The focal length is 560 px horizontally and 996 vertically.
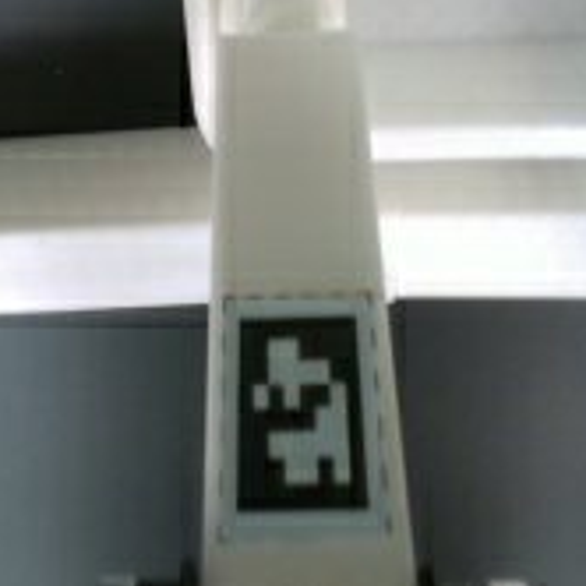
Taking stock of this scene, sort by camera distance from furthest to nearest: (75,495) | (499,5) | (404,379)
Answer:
(75,495) > (404,379) > (499,5)

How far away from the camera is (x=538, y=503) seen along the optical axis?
282 millimetres

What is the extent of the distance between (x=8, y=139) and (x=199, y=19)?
0.09m

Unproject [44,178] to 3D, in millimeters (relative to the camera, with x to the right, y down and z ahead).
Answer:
(-83, -22, 184)

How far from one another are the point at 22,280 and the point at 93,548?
15.1cm

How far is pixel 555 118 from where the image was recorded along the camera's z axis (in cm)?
17.1

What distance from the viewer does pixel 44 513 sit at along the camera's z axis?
0.29m

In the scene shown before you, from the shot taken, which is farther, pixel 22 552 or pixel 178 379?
pixel 22 552

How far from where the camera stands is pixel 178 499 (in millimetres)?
285

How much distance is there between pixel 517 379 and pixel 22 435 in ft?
0.75

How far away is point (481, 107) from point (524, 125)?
0.01m

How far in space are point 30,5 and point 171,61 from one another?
45mm

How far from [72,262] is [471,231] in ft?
0.41

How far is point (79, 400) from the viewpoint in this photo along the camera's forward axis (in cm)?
25.6

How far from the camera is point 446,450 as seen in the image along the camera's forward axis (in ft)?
0.87

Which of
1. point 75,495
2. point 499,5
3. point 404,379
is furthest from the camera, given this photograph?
point 75,495

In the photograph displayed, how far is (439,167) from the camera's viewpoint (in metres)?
0.17

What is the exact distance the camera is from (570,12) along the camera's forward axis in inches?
6.93

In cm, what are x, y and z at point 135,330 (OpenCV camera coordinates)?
(-6.8, 0.9, 23.7)

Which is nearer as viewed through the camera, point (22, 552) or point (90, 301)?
point (90, 301)

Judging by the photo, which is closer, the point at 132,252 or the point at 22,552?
the point at 132,252

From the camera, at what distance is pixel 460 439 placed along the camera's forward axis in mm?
263

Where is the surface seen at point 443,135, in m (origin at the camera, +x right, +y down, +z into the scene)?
(0.045, -0.026, 0.170)
